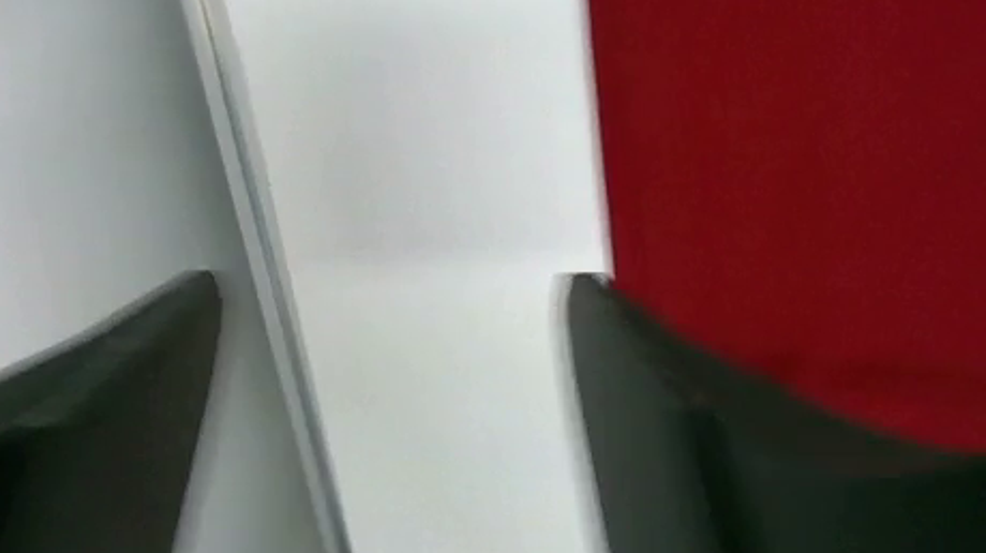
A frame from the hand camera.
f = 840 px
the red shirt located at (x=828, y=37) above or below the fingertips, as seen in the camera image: above
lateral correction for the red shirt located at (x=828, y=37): right 0.138 m
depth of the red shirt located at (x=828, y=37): 0.272 m
